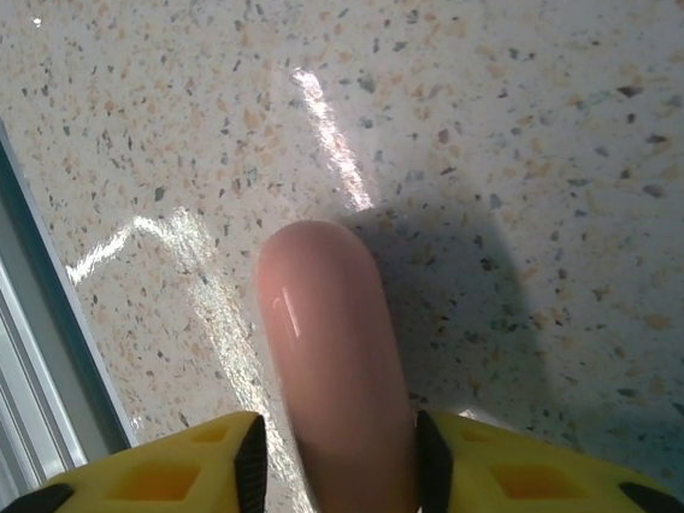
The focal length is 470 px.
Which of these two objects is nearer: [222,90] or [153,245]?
[222,90]

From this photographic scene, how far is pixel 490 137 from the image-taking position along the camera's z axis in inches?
3.55

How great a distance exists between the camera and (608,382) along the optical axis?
0.09m

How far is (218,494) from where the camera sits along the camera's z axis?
2.43 inches

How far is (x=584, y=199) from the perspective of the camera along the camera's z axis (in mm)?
84

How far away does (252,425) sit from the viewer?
3.26 inches

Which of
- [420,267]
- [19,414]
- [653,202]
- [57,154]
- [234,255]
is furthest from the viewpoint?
[19,414]

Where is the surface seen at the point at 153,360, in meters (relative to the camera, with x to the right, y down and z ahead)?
(-0.062, 0.034, 0.154)

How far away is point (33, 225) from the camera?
20.3 centimetres

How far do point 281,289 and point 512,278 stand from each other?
0.149 feet

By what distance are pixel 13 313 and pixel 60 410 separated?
4.6cm

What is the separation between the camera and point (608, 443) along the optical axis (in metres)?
0.09

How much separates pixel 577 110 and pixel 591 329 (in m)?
0.04

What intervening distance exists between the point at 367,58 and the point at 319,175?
1.08 inches

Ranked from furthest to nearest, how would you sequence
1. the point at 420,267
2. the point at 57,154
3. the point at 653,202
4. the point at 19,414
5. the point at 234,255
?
the point at 19,414 > the point at 57,154 > the point at 234,255 > the point at 420,267 > the point at 653,202

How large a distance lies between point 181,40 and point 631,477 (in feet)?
0.44

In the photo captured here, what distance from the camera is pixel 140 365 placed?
0.518ft

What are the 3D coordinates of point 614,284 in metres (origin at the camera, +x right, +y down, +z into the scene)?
(0.049, 0.005, 0.084)

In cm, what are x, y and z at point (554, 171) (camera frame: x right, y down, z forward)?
(3.8, -1.5, 8.6)

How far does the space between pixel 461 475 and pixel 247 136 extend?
90 mm

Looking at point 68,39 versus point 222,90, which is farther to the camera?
point 68,39

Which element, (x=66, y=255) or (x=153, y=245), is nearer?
(x=153, y=245)

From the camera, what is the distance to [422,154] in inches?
3.83
